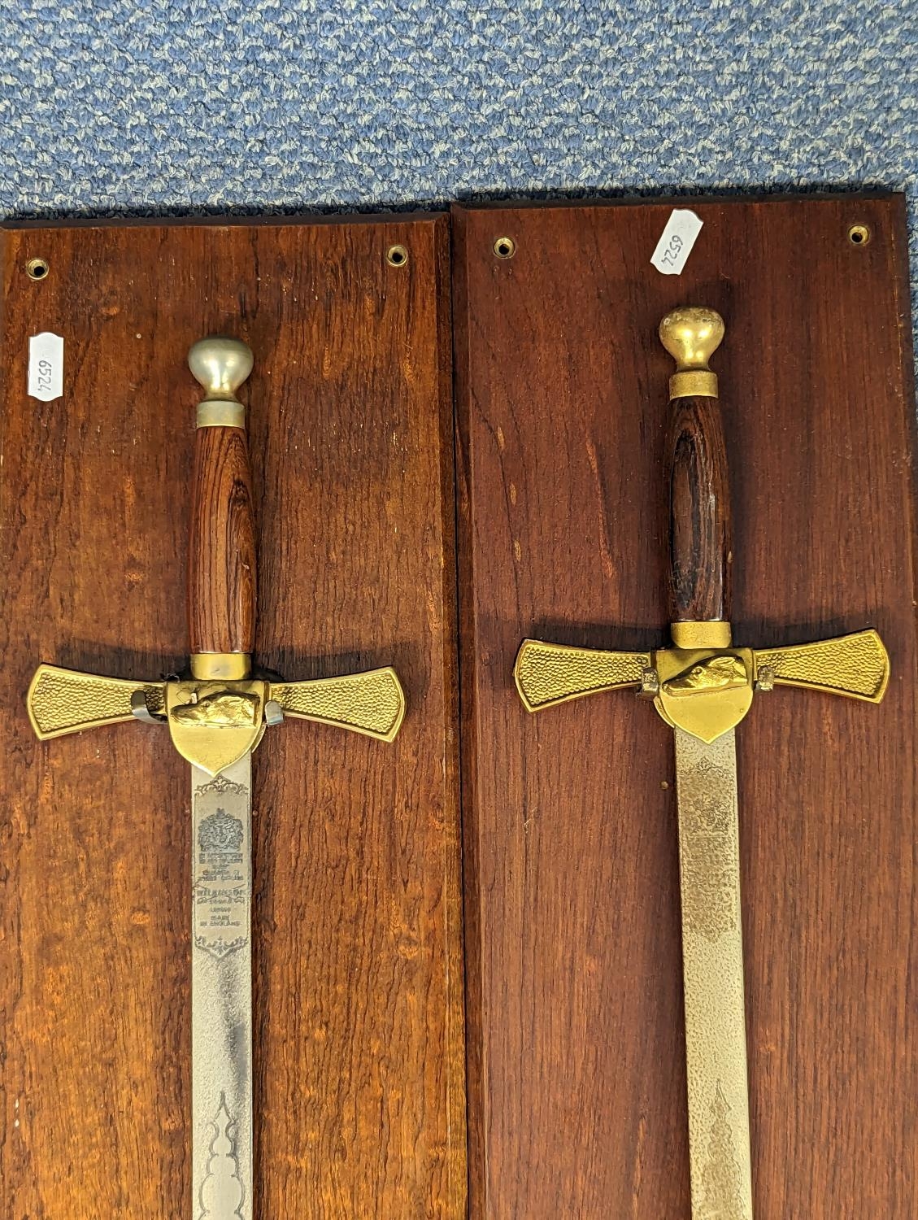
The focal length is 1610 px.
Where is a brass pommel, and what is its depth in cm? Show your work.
Pixel: (219, 380)
Edge pixels: (219, 334), (222, 427)
Apparent size = sqrt((222 - 219)**2 + (427 - 334)**2) = 93 px
Actual size ~ 4.7 cm
Distance from the camera = focal length * actual size / apparent size = 1610 * 4.7 / 93 = 81.4 cm
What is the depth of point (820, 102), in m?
0.843
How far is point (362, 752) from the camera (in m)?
0.838
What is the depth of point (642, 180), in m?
0.857
